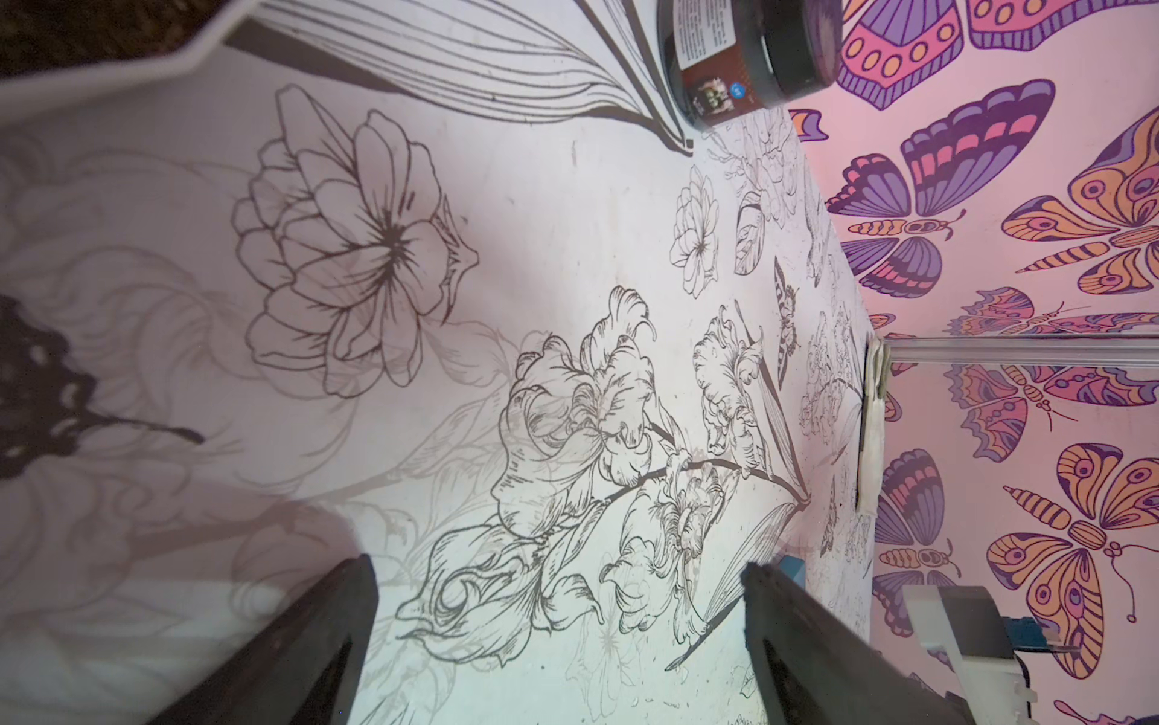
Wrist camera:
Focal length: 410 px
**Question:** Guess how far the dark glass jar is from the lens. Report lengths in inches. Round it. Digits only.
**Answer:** 7

